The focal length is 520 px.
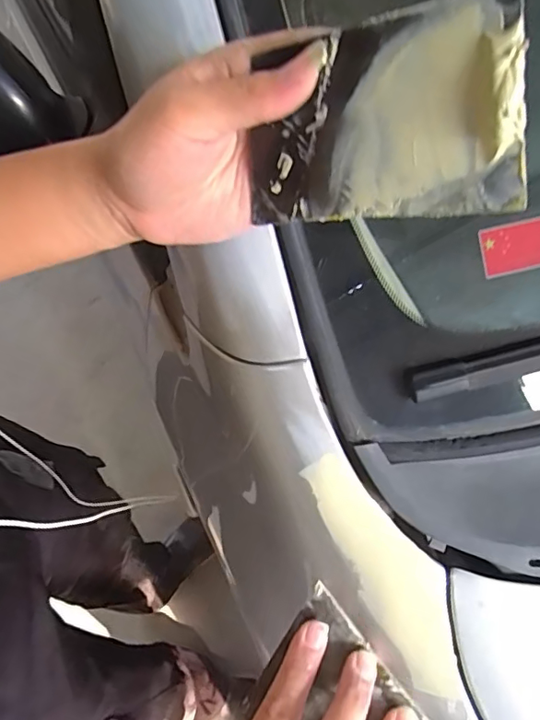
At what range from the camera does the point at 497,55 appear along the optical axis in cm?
16.7

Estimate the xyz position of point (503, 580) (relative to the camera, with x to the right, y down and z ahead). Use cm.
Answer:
(12.7, 11.9, 28.2)

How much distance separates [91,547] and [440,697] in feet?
1.92

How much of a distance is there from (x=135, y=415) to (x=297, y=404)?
44.71 inches

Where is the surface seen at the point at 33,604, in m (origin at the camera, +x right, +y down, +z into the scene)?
(-0.221, 0.229, 0.514)

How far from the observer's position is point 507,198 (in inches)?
7.55

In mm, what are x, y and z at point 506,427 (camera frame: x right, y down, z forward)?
(141, 40, 306)

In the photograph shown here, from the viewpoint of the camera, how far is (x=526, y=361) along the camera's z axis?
286 mm

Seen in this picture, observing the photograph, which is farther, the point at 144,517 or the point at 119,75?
the point at 144,517

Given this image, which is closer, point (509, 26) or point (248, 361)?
point (509, 26)

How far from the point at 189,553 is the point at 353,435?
952mm

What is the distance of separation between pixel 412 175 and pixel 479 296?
11.8cm

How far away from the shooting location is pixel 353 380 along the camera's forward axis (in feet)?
1.01

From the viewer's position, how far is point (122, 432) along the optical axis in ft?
4.48

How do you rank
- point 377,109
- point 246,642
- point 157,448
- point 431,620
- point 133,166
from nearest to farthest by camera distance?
point 377,109 → point 133,166 → point 431,620 → point 246,642 → point 157,448

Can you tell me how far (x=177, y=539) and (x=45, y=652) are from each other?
26.37 inches

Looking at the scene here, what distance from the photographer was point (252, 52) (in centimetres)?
21.8

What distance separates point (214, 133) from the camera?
0.22 meters

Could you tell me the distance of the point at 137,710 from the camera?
64.6 centimetres

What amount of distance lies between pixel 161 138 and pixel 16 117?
18.6cm

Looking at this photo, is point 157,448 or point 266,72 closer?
point 266,72

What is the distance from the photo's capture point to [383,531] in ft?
0.97

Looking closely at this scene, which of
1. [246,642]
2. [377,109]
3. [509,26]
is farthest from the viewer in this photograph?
[246,642]
